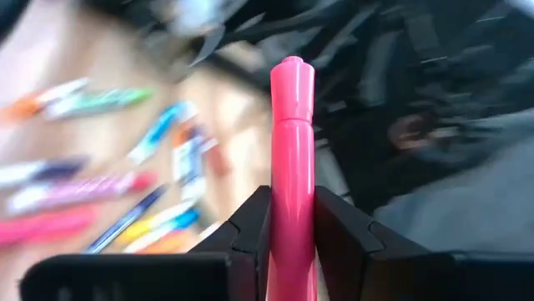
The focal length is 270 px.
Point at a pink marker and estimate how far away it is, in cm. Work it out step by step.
Position in the image: (292, 267)
Endpoints: (272, 178), (314, 178)
Span in pixels = 314 − 272 = 42 px
Real span ≈ 1.5 cm
Depth = focal length × real span ÷ span in pixels = 270 × 1.5 ÷ 42 = 9.6 cm
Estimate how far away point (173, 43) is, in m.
0.448
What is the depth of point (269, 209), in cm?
8.4
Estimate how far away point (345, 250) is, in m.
0.070
